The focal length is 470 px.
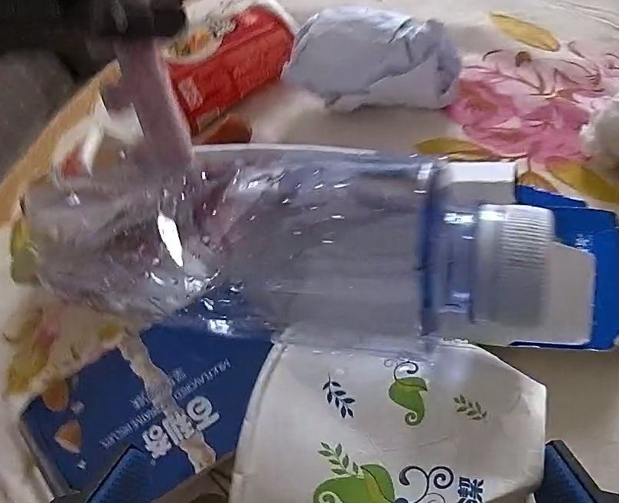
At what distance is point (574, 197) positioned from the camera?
16.9 centimetres

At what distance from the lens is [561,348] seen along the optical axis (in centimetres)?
14.0

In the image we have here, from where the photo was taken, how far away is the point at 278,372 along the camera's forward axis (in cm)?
12.8

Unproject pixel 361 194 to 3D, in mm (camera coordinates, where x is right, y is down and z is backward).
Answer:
(13, -14, -117)

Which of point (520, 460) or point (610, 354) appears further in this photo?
point (610, 354)

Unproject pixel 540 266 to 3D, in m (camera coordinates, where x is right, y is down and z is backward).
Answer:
(0.053, 0.002, -0.100)

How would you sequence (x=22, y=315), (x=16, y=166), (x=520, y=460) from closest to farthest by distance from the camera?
(x=520, y=460) → (x=22, y=315) → (x=16, y=166)

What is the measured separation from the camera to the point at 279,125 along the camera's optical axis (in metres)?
0.264

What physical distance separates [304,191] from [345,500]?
7.9 centimetres

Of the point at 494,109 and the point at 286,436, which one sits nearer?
the point at 286,436

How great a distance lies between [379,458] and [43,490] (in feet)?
0.611

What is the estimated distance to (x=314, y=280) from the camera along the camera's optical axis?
0.388ft

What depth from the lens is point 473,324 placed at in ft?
0.373

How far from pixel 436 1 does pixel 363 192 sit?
0.229 m

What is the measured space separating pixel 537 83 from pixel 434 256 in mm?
159

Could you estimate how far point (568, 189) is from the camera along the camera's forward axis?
0.172m

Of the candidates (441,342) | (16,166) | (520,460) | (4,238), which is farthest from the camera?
(16,166)

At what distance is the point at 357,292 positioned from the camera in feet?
0.374

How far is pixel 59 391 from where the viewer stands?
0.147 metres

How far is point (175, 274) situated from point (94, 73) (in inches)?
53.40

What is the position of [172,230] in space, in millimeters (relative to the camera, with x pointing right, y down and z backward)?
(-43, -7, -145)

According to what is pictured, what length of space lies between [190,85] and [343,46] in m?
0.099

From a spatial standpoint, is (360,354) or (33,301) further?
(33,301)
